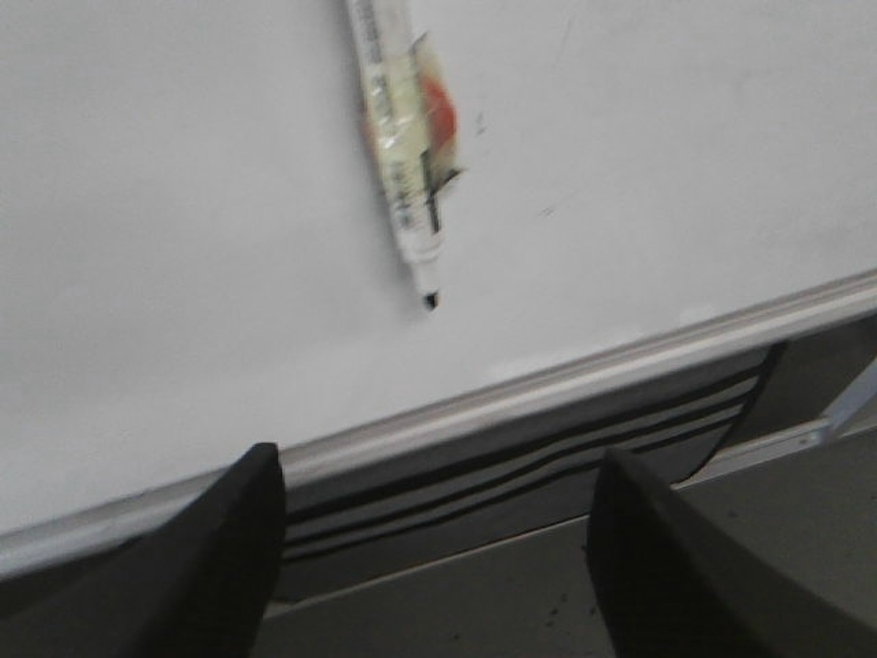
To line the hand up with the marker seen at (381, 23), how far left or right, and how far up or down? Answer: 15 mm left, then 78 mm up
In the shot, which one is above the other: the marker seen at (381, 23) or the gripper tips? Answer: the marker seen at (381, 23)
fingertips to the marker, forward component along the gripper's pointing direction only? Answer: 121 mm
